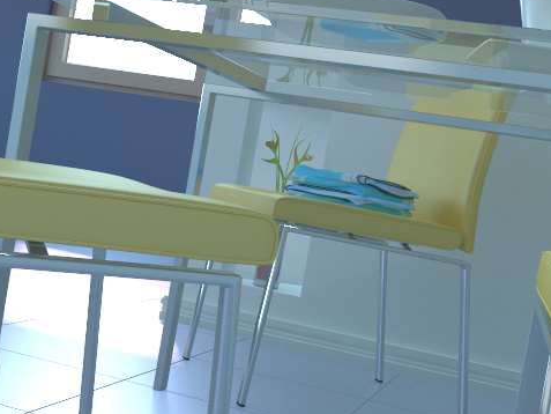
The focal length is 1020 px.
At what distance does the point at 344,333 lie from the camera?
2537 mm

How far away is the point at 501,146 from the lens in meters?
2.45

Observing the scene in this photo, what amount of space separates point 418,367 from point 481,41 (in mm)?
1525

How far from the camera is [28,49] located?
47.1 inches

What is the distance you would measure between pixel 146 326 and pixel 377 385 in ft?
1.92

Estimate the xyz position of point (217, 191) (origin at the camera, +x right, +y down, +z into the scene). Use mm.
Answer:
(-120, -32, 2113)

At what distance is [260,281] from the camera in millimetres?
2608

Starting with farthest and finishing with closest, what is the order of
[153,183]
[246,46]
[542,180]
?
[153,183]
[542,180]
[246,46]

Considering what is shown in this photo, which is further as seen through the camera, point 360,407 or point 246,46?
point 360,407

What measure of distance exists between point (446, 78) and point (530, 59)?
114 mm

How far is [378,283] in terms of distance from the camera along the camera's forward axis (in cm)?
252

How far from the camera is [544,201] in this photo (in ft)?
7.94

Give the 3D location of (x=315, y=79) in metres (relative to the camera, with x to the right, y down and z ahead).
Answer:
(0.06, -0.21, 1.68)

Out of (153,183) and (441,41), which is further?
(153,183)

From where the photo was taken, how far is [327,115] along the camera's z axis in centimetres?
292

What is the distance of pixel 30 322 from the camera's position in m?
2.26

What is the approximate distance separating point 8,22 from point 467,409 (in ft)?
13.0

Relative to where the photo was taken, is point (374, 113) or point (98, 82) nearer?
point (374, 113)

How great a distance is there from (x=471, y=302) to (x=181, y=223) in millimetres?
1789

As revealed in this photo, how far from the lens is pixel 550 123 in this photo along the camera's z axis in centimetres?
242

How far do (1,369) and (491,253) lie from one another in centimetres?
121

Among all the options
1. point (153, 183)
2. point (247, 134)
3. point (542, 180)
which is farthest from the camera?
point (153, 183)

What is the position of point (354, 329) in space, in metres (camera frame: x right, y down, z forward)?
(0.19, 0.30, 2.53)
